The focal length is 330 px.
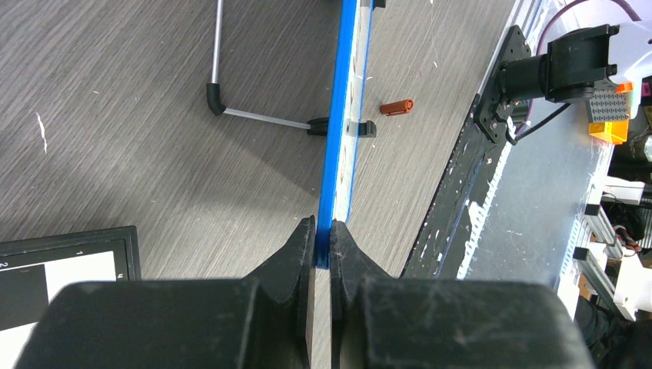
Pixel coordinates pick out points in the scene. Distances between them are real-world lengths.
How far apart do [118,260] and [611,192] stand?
398.4 cm

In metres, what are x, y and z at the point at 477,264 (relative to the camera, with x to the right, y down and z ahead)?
(0.238, 0.122, 0.518)

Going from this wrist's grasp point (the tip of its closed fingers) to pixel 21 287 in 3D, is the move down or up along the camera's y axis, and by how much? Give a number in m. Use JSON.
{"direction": "down", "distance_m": 0.042}

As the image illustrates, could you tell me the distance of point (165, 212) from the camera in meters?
0.260

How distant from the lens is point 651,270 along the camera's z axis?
33.87 inches

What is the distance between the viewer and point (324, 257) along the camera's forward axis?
97 mm

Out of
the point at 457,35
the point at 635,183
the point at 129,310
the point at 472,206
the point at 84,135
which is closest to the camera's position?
the point at 129,310

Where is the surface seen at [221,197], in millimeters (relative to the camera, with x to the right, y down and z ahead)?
(-89, 10, 284)

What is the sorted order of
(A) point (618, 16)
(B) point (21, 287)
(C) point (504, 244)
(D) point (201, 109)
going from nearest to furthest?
(B) point (21, 287), (D) point (201, 109), (C) point (504, 244), (A) point (618, 16)

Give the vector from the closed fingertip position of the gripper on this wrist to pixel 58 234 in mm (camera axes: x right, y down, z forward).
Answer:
(-165, 12, 57)

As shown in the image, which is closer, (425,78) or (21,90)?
(21,90)

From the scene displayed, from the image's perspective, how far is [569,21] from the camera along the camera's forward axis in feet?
2.214

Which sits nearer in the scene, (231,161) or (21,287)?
(21,287)

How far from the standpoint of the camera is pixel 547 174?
0.654 m

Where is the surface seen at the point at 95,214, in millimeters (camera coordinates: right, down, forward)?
(-163, 19, 233)

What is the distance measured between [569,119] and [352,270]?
823 mm

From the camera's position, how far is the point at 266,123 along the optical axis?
305 millimetres

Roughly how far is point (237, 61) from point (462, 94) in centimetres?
33.8

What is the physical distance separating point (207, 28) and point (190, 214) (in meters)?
0.154

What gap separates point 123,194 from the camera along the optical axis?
0.794ft

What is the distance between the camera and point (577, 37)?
0.417 m

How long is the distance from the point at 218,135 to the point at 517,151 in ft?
1.711

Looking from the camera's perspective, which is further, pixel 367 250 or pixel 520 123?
pixel 520 123

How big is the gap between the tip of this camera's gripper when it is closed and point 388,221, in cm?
26.8

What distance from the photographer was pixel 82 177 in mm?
228

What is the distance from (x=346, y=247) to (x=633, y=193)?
4026 millimetres

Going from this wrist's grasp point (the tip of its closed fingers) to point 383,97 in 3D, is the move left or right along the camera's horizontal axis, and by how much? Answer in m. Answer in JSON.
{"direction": "right", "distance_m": 0.070}
